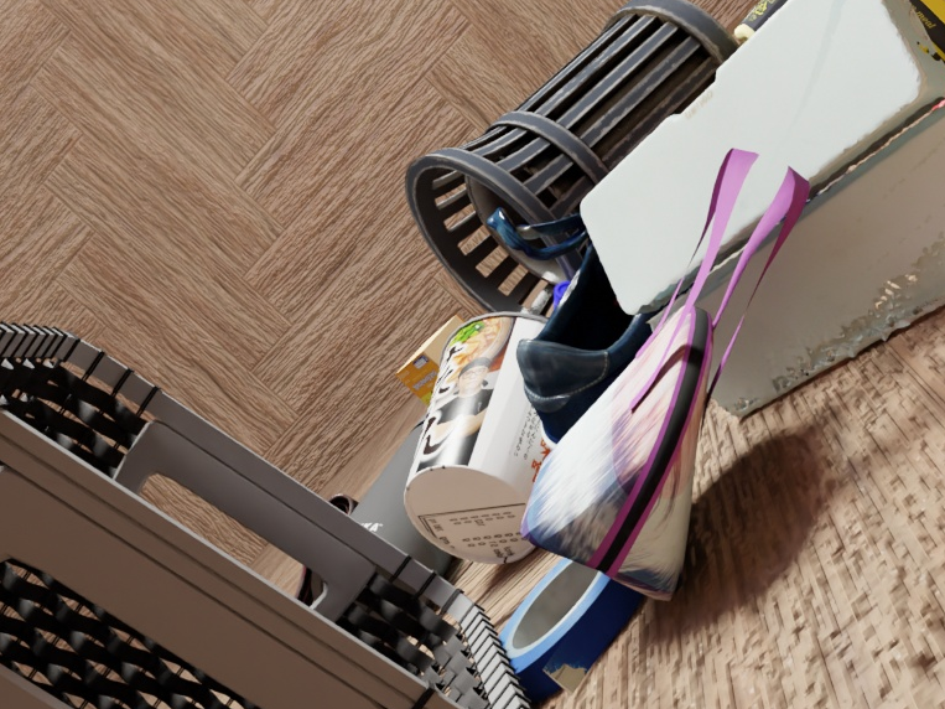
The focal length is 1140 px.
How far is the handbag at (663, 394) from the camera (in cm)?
45.3
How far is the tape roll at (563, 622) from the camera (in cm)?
51.2
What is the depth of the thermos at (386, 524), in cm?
88.6
